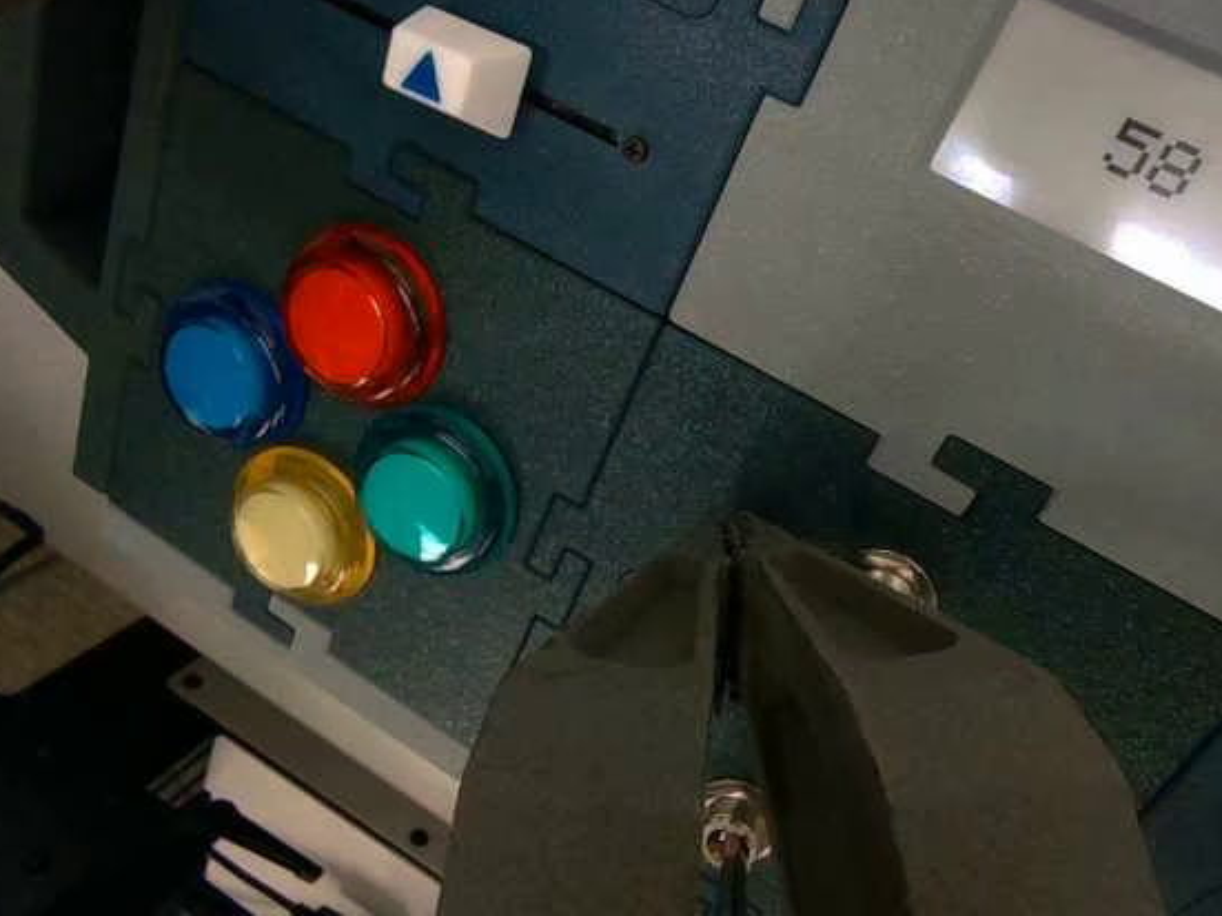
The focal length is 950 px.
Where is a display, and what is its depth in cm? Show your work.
Pixel: (1116, 140)
Endpoints: (1120, 260), (1210, 72)
Apparent size = √((1210 - 1120)² + (260 - 72)²) = 208 px
Physical size ≈ 2.5 cm
Distance = focal length × physical size / apparent size = 950 × 2.5 / 208 = 11.4 cm
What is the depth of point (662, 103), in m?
0.140
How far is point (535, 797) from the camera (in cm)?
7.0
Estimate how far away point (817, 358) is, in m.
0.142
